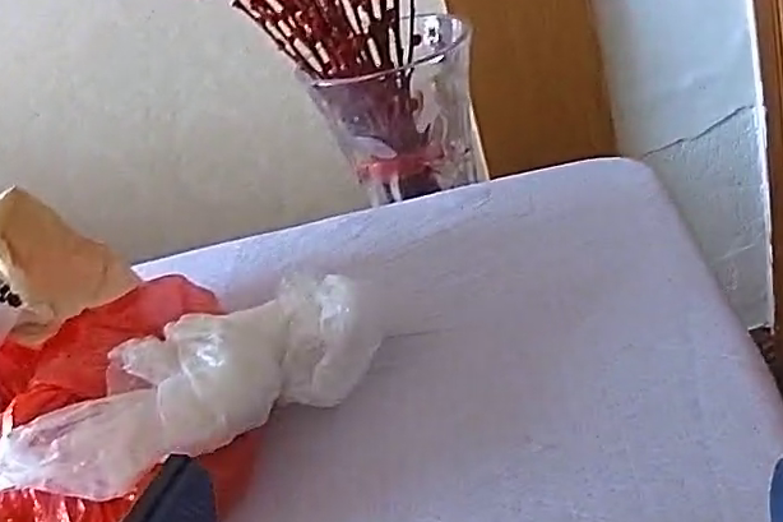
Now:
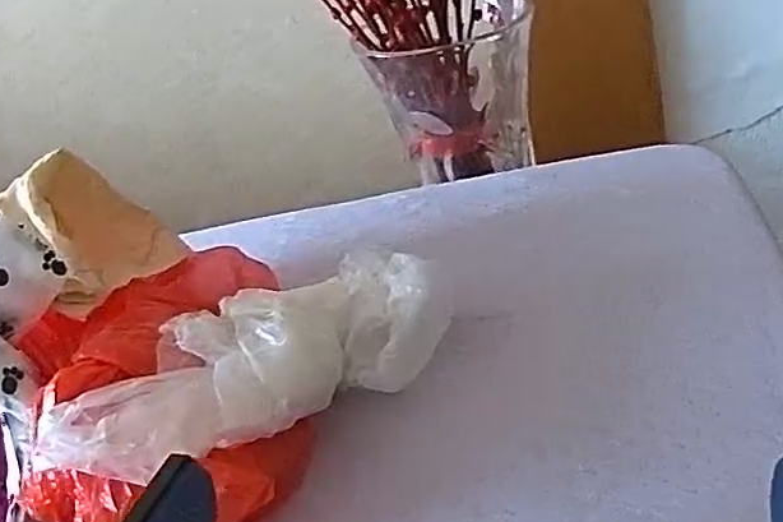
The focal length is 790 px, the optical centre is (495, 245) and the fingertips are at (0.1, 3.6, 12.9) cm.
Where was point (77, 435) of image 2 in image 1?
[32, 456]
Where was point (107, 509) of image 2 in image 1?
out of view
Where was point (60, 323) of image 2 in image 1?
[17, 352]
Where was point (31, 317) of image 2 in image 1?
out of view
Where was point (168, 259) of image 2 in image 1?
[119, 289]
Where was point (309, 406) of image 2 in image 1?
[247, 422]
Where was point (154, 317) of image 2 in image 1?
[105, 343]
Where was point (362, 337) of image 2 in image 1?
[299, 356]
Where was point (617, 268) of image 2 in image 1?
[543, 281]
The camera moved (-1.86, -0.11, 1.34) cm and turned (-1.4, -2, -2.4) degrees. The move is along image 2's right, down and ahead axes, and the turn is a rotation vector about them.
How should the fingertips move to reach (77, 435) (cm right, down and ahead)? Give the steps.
In image 1: (32, 456)
Lens distortion: too large to triangulate
Depth ≈ 21.7 cm
Right of the camera ≈ -13.1 cm
Down from the camera ≈ 5.9 cm
From the fingertips = (right, down, depth) - fingertips = (-13.1, 5.9, 21.7) - (0.1, 3.6, 12.9) = (-13.2, 2.3, 8.8) cm
Between the fingers? no
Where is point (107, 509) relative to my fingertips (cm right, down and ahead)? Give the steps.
In image 1: out of view, so can't triangulate
Depth ≈ 21.9 cm
Right of the camera ≈ -12.3 cm
Down from the camera ≈ 8.4 cm
From the fingertips = (right, down, depth) - fingertips = (-12.3, 8.4, 21.9) - (0.1, 3.6, 12.9) = (-12.4, 4.8, 9.0) cm
Between the fingers? no
